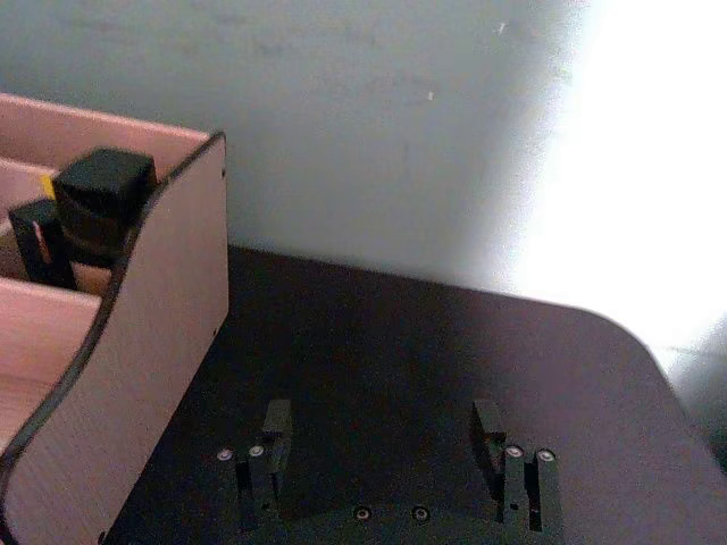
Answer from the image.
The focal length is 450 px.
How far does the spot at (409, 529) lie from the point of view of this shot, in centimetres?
about 10.1 centimetres
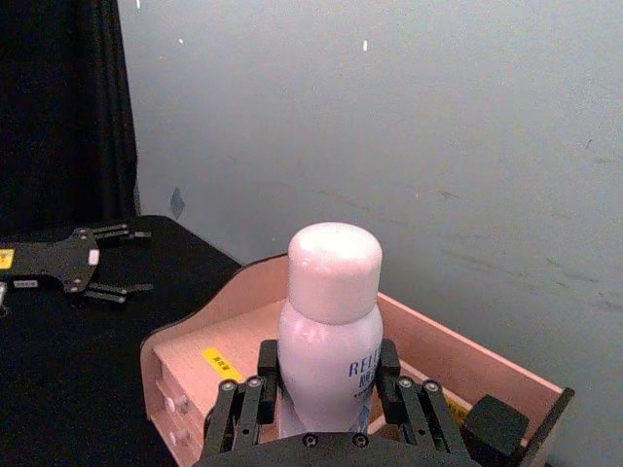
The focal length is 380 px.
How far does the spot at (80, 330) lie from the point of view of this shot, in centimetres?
about 48.2 centimetres
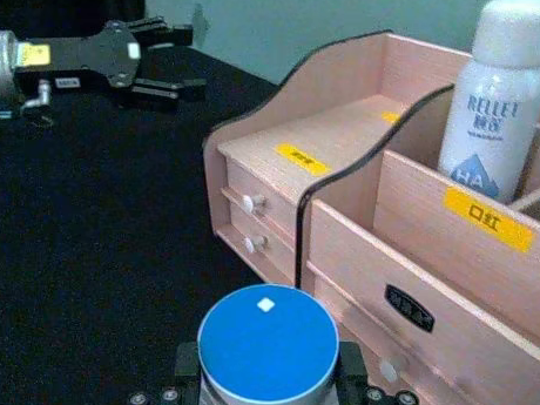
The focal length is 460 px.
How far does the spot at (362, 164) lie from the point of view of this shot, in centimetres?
about 28.5 centimetres
